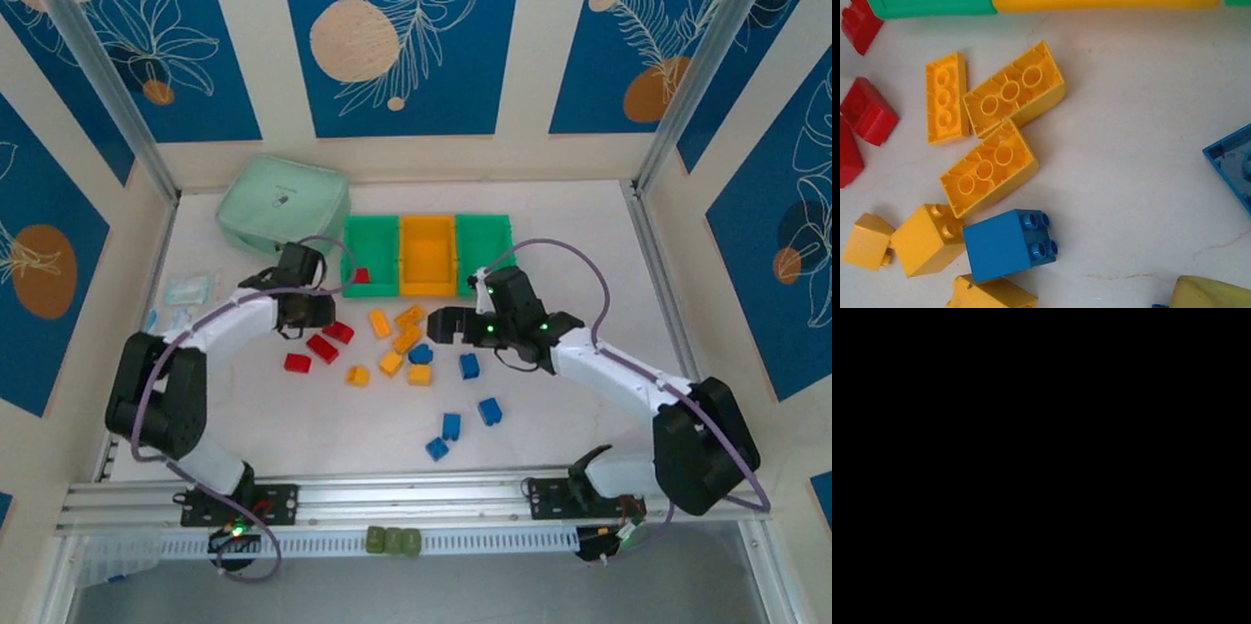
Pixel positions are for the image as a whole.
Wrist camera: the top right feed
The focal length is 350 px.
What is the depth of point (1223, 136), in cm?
16.6
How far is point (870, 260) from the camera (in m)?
0.265
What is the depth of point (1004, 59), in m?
0.243
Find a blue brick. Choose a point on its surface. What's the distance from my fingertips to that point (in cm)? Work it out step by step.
Where the fingertips would meet: at (999, 291), depth ≈ 9.4 cm
Blue brick: at (1010, 241), depth ≈ 18.7 cm
Forward = object depth − fingertip depth = 18.7 − 9.4 = 9.3 cm
Right of the fingertips ≈ 0.7 cm
Down from the fingertips ≈ 0.6 cm
Distance = √(forward² + right² + down²) = √(9.3² + 0.7² + 0.6²) = 9.3 cm
